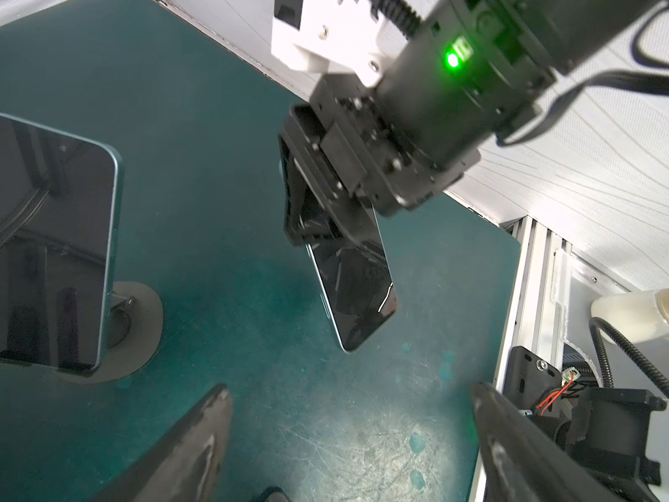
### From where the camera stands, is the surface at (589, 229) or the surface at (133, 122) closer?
The surface at (133, 122).

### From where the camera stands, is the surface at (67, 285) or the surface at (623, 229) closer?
The surface at (67, 285).

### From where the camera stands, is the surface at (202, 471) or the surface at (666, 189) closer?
The surface at (202, 471).

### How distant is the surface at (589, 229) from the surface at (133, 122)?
0.640 metres.

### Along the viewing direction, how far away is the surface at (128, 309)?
0.269 metres.

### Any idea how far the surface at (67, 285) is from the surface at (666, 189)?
0.596 metres.

